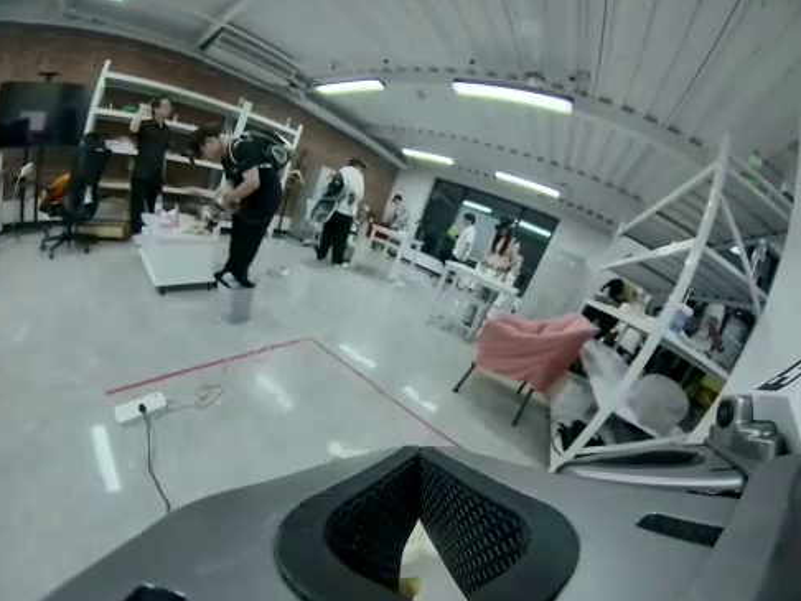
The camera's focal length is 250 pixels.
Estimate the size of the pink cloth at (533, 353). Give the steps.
Physical size ≈ 66.2 cm
Edges: (478, 353), (579, 353)
Size in the image = 579 - 478 = 101 px
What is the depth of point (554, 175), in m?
3.51
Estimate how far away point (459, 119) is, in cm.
299.8
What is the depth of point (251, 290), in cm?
143.2
